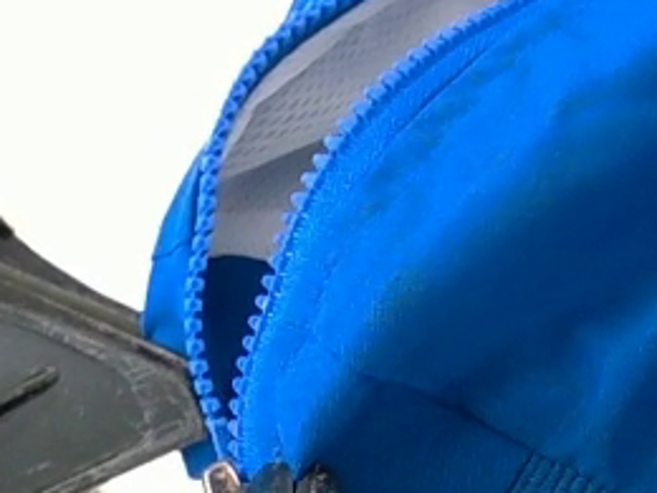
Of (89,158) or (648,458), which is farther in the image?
(89,158)

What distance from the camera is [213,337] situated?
179 millimetres

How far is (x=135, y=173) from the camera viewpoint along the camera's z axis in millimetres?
519

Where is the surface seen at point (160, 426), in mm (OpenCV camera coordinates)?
(-32, 34, 187)

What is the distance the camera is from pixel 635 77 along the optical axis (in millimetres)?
153

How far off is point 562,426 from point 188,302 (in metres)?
0.07

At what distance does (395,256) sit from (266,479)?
39 mm

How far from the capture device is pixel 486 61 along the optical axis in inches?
6.61

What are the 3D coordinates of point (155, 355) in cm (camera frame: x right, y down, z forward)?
(-3.3, 2.1, 19.0)

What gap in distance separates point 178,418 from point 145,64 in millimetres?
380

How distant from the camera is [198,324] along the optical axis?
0.17 metres

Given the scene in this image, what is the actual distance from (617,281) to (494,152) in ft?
0.09

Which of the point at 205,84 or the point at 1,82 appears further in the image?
the point at 1,82

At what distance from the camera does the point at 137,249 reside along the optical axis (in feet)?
1.64

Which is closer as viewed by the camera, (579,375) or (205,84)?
(579,375)

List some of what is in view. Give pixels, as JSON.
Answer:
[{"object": "blue zip teeth", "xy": [339, 6]}]

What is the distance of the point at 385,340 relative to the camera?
0.475ft

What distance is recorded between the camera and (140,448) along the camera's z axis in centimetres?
19.0
